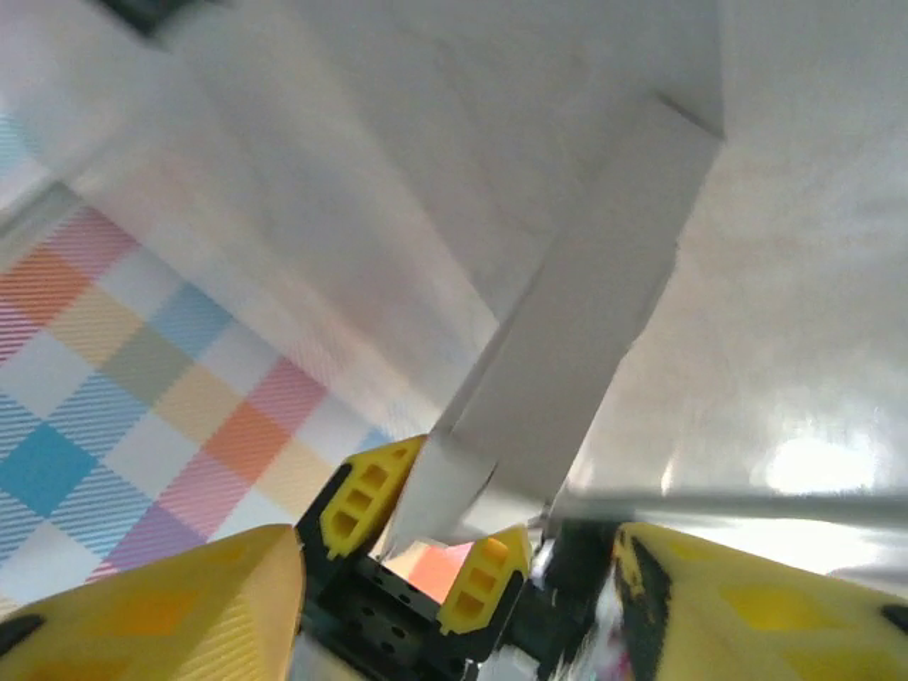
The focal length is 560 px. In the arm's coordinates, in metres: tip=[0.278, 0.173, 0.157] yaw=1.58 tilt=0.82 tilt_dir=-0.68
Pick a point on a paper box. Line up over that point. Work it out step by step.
Paper box: at (596, 327)
Going straight down, the gripper lands at: (757, 76)
Error right in the picture ≈ -0.003 m
Error up in the picture ≈ -0.026 m
Picture right, in the arm's axes = (cos(yaw), sin(yaw)) = (cos(1.58), sin(1.58)) = (-0.009, 1.000)
Picture up, in the arm's axes = (-sin(yaw), cos(yaw)) = (-1.000, -0.009)
Move = error right × picture right + error up × picture up = -0.003 × (-0.009, 1.000) + (-0.026) × (-1.000, -0.009) = (0.026, -0.003) m
New position = tip + move = (0.278, 0.173) + (0.026, -0.003) = (0.304, 0.170) m
Distance to move = √(0.026² + (-0.003)²) = 0.026 m
Lined up before the move (within 0.02 m)? 0.026 ≥ 0.02, so no
